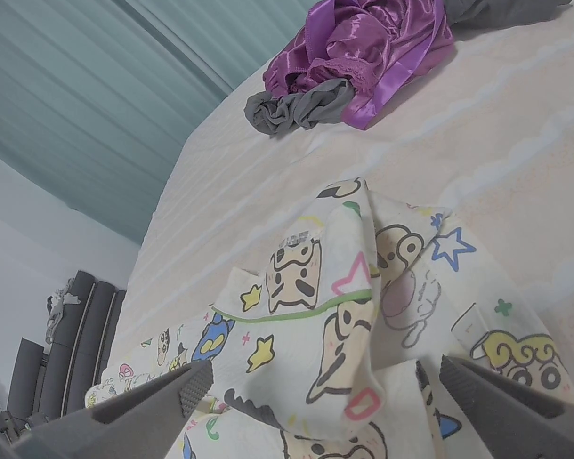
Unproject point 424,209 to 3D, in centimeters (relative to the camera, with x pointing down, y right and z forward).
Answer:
(-1.3, 8.1, 13.0)

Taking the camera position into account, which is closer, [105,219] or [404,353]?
[404,353]

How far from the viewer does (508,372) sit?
0.062 metres

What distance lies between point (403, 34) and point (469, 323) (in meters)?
0.256

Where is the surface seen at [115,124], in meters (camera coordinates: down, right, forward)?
(-0.701, -1.166, 1.414)

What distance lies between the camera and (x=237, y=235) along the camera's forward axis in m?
0.280

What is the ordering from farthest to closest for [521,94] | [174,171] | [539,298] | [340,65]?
[174,171] → [340,65] → [521,94] → [539,298]

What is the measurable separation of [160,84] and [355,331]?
5.645 feet

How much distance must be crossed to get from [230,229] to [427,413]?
270mm

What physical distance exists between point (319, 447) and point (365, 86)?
26.8cm

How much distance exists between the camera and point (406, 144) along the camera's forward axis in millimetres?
177

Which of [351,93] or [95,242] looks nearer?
[351,93]

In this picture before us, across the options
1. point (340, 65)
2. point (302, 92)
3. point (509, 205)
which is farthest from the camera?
point (302, 92)

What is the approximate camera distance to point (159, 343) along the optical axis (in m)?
0.270

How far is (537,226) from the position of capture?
8.4cm

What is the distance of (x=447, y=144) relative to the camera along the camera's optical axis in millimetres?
149

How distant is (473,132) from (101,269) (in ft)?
7.707

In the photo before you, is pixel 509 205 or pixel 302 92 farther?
pixel 302 92

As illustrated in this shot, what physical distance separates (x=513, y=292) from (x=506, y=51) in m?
0.239

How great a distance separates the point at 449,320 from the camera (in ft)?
0.314

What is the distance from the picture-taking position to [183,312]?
282mm

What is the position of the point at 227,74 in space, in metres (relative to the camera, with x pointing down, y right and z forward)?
(-0.897, -0.363, 1.291)

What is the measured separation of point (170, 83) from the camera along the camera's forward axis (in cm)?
130.3
